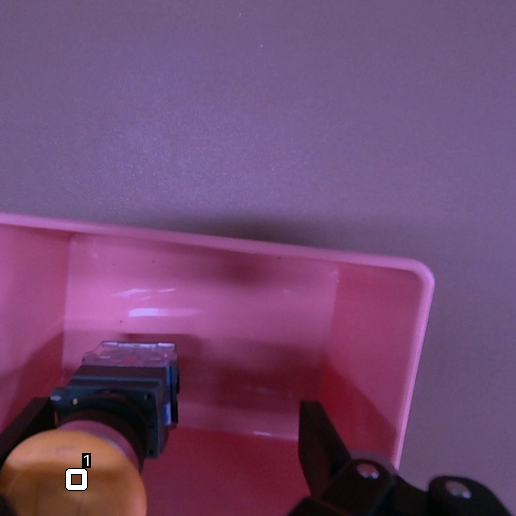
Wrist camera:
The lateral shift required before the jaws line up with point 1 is 2.2 cm left.
